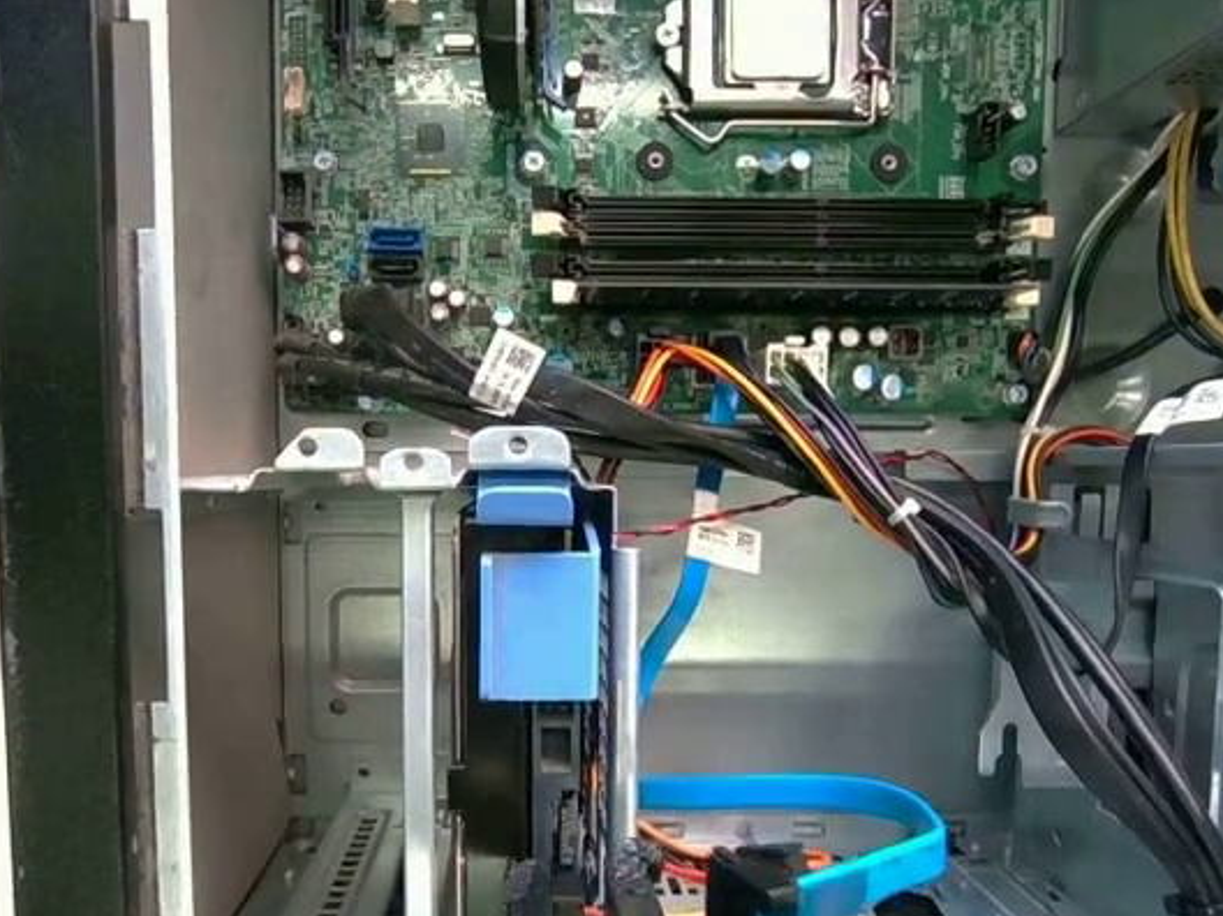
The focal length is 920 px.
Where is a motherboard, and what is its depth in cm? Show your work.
Position in the image: (773, 172)
Edge pixels: (278, 197), (1041, 197)
Apparent size = 1041 − 278 = 763 px
Actual size ≈ 24.1 cm
Depth = focal length × actual size / apparent size = 920 × 24.1 / 763 = 29.1 cm
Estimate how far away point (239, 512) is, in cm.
26.6
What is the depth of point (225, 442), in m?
0.243
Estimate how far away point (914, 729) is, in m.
0.324
